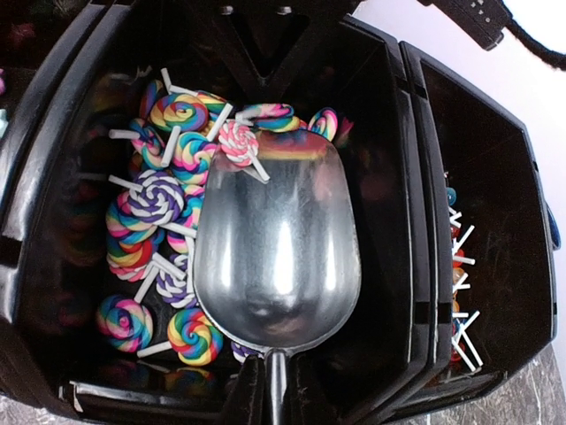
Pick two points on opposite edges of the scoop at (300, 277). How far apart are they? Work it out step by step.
Actual size ~ 5.5 cm
Opposite edges: (195, 277), (360, 277)
Size in the image = 360 - 195 = 165 px
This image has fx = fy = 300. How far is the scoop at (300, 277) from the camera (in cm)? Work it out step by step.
Distance from the camera = focal length * actual size / size in the image = 300 * 5.5 / 165 = 10.0 cm
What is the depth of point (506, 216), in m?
0.162
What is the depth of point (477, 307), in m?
0.172
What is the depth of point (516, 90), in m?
0.359
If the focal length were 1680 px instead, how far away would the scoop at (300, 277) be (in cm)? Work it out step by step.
Distance from the camera = focal length * actual size / size in the image = 1680 * 5.5 / 165 = 56.0 cm
